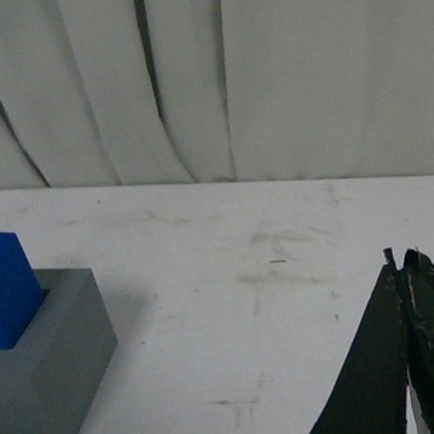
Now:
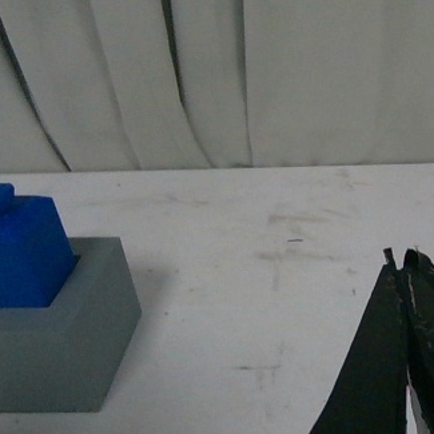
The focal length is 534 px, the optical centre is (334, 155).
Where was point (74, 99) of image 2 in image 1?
[49, 115]
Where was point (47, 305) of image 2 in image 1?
[11, 346]
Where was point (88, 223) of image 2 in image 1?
[66, 244]
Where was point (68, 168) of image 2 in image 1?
[47, 184]
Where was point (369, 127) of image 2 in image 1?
[355, 140]
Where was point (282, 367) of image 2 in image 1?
[261, 402]
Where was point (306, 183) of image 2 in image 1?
[291, 198]
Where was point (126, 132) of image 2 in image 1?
[104, 148]
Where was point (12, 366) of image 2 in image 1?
out of view
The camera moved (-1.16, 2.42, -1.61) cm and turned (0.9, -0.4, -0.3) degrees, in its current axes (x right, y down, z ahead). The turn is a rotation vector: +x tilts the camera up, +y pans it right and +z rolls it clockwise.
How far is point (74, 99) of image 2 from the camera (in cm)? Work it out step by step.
Match in image 1: (49, 115)
Lens distortion: small
With the camera's turn undone = (49, 115) rotated by (-0.9, 0.4, 0.3) degrees = (54, 122)
Parallax in y = 122 - 99 = 23 px
Pixels from centre = 122 - 155 = -33 px
Depth = (focal length * move down - pixels from centre * move ahead) / parallax = (534 * 2.42 - (-33) * (-1.61)) / 23 = (1292.28 - 53.13) / 23 = 1239.15 / 23 = 53.9 cm
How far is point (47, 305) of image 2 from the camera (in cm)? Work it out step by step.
Match in image 1: (11, 346)
Lens distortion: too large to triangulate
Depth by eye: about 33.1 cm
